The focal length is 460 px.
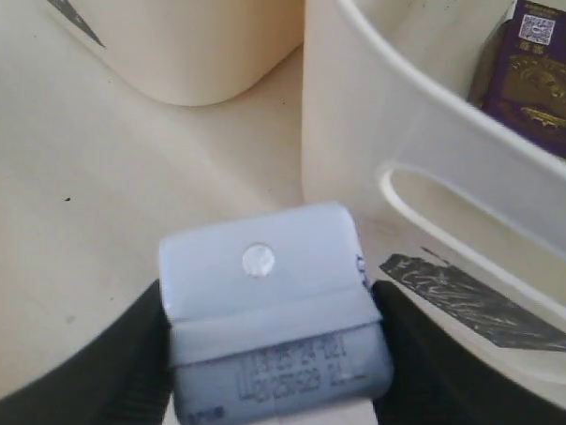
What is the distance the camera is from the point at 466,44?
0.830 ft

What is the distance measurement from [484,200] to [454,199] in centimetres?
14.3

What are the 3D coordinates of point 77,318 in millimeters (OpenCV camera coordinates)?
(-88, 45, 200)

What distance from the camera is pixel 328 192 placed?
14.4cm

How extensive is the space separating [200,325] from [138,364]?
16mm

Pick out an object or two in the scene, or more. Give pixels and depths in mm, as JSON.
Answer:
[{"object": "dark purple carton", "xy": [532, 69], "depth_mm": 202}, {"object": "square-marked bin", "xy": [373, 98], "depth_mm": 84}]

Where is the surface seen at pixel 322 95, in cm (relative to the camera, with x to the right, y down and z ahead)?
(0.9, -2.6, 10.3)

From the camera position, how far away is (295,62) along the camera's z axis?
0.249 metres

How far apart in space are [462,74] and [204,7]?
0.150 meters

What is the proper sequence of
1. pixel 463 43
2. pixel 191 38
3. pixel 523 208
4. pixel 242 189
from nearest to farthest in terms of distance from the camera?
pixel 523 208 → pixel 191 38 → pixel 242 189 → pixel 463 43

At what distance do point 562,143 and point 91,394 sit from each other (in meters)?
0.195

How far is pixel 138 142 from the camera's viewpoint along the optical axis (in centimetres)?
22.9

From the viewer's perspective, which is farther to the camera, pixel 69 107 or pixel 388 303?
pixel 69 107

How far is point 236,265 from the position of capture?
10.0 centimetres

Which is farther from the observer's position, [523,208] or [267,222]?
[267,222]

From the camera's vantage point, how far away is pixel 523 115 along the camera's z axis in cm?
19.5

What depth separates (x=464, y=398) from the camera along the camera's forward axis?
7.1 cm

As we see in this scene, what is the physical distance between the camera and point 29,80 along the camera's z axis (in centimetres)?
24.0
